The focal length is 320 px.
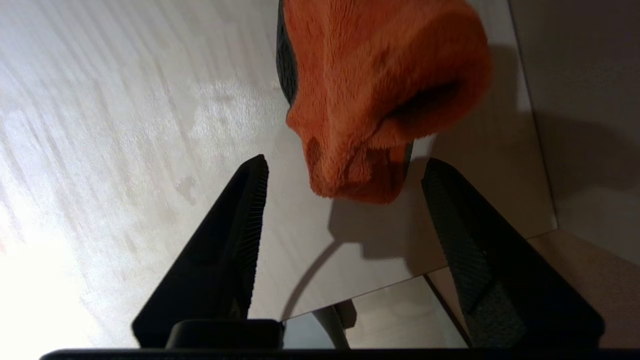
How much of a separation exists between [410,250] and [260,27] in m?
0.18

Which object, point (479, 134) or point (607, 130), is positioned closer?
point (607, 130)

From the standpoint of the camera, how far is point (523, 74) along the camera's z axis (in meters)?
0.20

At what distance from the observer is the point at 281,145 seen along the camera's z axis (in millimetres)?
217

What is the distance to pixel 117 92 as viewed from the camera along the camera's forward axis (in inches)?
8.29

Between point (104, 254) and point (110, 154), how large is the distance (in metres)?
0.07

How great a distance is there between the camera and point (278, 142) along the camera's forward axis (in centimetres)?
21.6

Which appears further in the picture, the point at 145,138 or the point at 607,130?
the point at 145,138

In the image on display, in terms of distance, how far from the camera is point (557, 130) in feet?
0.62

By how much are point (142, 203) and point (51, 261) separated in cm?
8.4

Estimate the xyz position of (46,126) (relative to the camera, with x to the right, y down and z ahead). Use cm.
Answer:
(-18.5, -3.7, 21.5)

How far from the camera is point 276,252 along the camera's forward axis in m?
0.23

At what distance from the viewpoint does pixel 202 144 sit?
217mm

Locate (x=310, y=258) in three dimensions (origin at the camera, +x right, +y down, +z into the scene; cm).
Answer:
(-0.8, 5.5, 23.2)

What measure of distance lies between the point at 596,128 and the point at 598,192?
40mm

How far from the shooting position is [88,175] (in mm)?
222

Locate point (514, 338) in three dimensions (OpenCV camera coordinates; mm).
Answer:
(39, 31, 63)

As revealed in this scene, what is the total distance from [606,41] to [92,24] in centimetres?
27.9

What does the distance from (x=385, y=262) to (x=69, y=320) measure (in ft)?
0.80

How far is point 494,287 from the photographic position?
7.1cm
